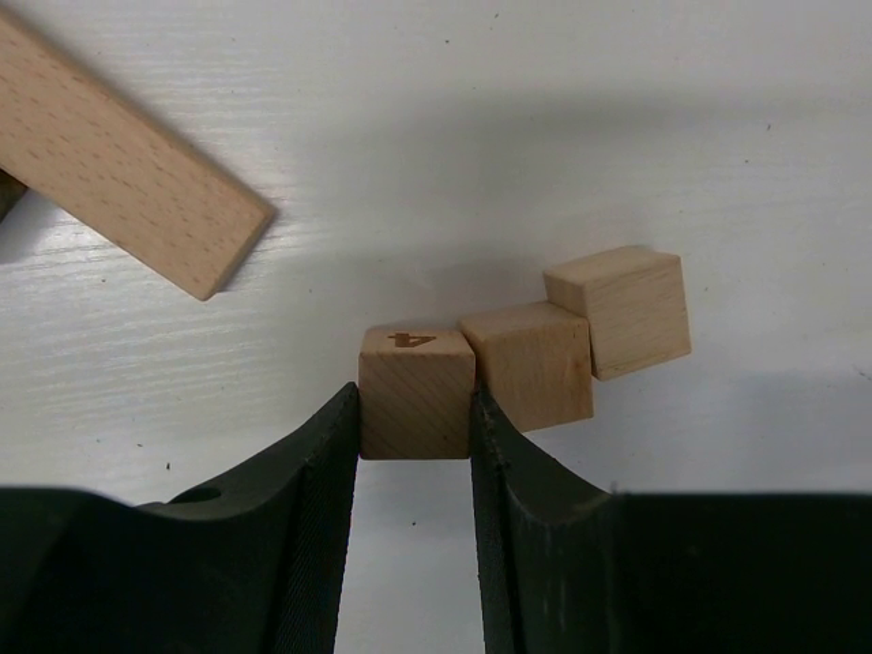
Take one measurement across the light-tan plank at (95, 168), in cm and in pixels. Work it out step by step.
Physical span ≈ 3.0 cm
Opposite edges: (65, 209), (137, 112)
Span in the image = √((137 - 65)² + (209 - 112)²) = 121 px
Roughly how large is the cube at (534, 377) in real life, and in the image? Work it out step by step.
Physical span ≈ 3.7 cm
Opposite edges: (520, 306), (544, 427)
Span in the image = √((544 - 520)² + (427 - 306)²) = 123 px
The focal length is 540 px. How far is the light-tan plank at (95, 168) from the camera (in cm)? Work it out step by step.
Depth = focal length · physical span / span in the image = 540 · 3.0 / 121 = 13.4 cm
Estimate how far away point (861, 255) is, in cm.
19.1
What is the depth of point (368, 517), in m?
0.179
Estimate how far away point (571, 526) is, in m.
0.043
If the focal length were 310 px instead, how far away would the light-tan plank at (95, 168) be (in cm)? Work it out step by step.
Depth = focal length · physical span / span in the image = 310 · 3.0 / 121 = 7.7 cm
